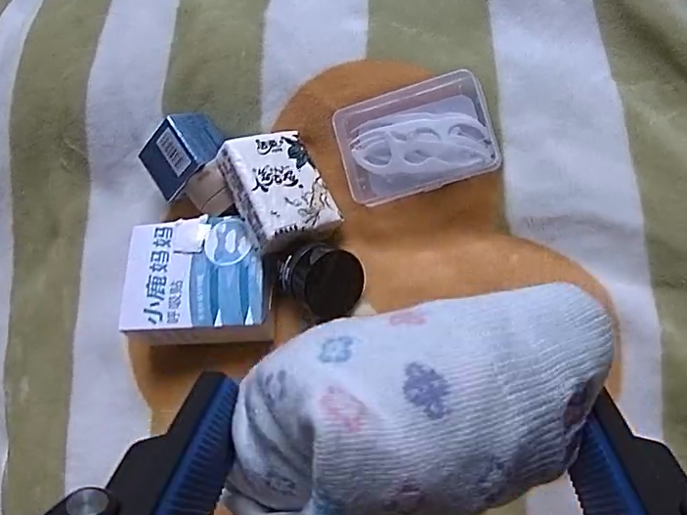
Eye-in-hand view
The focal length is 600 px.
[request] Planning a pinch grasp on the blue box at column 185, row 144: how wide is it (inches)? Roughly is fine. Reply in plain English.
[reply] The real width of the blue box at column 185, row 144 is roughly 2 in.
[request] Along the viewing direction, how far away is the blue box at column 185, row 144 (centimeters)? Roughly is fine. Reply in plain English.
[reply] The z-distance from the camera to the blue box at column 185, row 144 is 32 cm.
